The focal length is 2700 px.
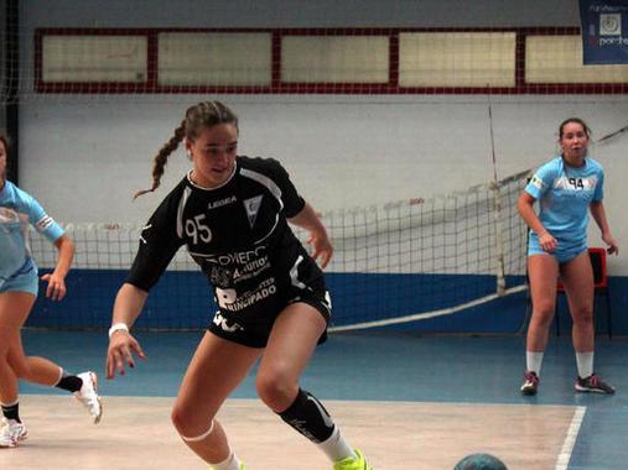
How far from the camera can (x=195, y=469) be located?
44.1 ft

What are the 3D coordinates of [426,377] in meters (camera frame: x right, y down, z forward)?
(0.91, 1.15, 21.71)

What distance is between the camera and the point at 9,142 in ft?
50.4

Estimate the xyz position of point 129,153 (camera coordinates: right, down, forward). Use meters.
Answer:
(-2.06, -0.90, 30.04)

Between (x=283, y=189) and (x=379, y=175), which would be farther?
(x=379, y=175)

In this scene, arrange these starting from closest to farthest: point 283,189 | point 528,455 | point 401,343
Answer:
point 283,189 < point 528,455 < point 401,343

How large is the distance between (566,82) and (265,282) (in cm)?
1804

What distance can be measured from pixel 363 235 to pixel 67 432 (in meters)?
13.8

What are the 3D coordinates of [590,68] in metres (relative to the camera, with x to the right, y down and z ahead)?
(2.93, -1.77, 28.63)

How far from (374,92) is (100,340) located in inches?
165

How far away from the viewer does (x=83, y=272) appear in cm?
3009

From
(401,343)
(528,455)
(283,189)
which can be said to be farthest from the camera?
(401,343)

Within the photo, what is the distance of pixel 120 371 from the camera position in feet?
30.6

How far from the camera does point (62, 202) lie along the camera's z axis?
30.3 m

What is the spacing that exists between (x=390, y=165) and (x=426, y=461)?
1569 centimetres

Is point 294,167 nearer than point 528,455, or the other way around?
point 528,455

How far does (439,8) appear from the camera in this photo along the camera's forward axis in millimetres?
28857

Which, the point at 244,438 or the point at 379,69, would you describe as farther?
the point at 379,69

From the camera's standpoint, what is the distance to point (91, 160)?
99.0 ft

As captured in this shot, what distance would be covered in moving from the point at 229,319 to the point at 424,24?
18.2 meters

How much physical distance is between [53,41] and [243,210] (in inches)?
766

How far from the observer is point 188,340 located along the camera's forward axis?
90.8 ft

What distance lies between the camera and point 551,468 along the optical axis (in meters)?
13.5
